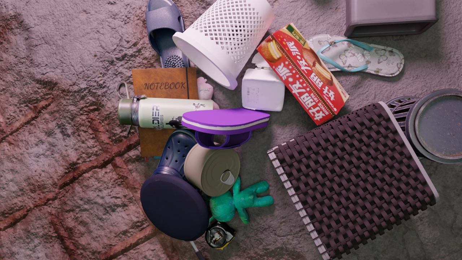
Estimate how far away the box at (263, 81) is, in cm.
85.8
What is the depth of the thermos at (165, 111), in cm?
82.2
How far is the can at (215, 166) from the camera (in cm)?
83.6
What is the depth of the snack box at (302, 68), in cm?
79.4
